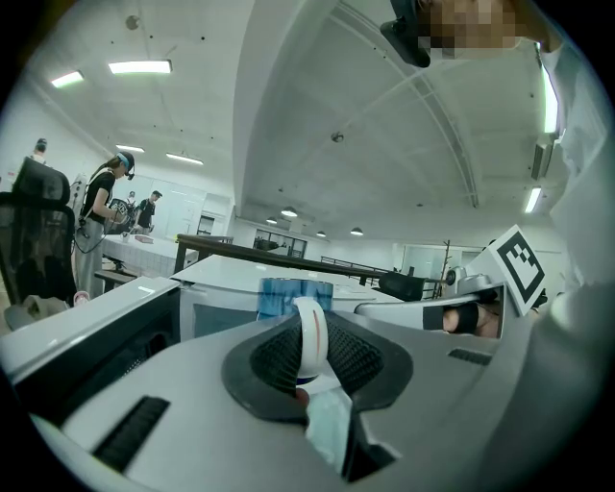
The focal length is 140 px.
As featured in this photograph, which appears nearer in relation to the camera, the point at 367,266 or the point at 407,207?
the point at 407,207

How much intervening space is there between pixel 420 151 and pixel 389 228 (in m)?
3.391

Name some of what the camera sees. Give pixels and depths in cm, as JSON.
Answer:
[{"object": "blue cup wall", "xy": [293, 293], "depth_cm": 11.9}]

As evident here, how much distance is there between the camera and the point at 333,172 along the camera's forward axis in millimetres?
3547

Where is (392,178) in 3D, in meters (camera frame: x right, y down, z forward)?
(2.183, -1.703, 3.292)

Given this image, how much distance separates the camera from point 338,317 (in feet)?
0.314

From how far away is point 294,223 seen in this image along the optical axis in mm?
5809

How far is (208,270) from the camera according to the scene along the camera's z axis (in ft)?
0.700

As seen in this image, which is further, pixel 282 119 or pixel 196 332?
pixel 282 119

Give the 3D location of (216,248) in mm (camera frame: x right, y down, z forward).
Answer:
(-555, 30, 789)

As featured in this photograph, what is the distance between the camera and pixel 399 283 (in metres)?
0.773

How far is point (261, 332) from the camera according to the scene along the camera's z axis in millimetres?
76

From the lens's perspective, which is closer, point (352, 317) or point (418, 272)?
point (352, 317)

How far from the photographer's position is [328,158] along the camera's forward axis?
3088mm

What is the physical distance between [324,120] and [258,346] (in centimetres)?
307.9

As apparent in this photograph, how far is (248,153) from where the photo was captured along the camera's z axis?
178.8cm

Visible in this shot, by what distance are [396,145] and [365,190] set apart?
175.9 cm

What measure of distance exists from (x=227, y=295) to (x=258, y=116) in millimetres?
1712
